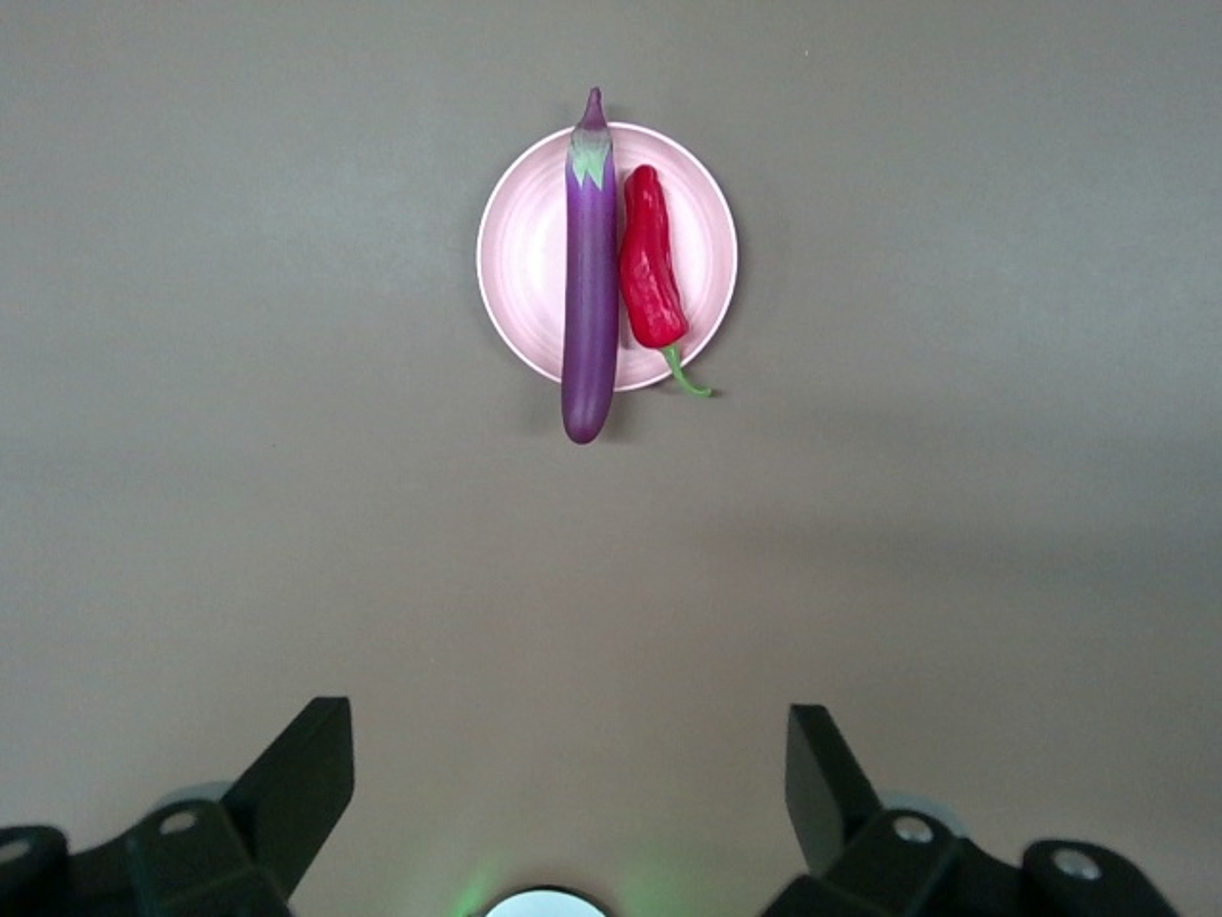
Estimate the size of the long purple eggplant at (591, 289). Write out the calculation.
Real size ≈ 25.4 cm
Edge pixels: (588, 442), (595, 89)
Size in the image = √((595 − 588)² + (442 − 89)²) = 353 px
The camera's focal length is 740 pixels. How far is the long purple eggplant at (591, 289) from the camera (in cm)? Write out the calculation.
Depth = focal length × real size ÷ size in the image = 740 × 25.4 ÷ 353 = 53.2 cm
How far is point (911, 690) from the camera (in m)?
0.641
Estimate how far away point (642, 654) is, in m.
0.648
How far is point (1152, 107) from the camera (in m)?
0.538
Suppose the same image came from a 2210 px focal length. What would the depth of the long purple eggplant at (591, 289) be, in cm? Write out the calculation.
Depth = focal length × real size ÷ size in the image = 2210 × 25.4 ÷ 353 = 159.0 cm
